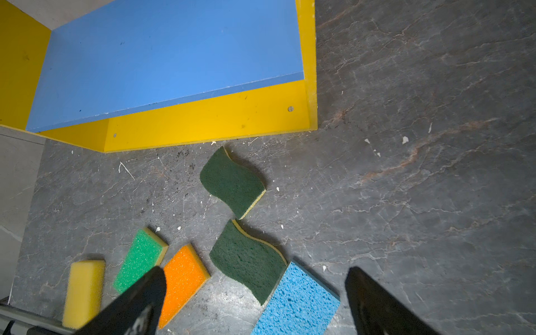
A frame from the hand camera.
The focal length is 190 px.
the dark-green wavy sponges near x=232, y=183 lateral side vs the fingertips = Left
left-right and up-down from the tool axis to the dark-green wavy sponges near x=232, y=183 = Left by 0.037 m; down by 0.076 m
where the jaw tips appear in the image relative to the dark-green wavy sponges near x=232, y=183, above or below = Below
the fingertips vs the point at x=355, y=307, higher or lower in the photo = Higher
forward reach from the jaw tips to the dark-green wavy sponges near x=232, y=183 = 0.209 m
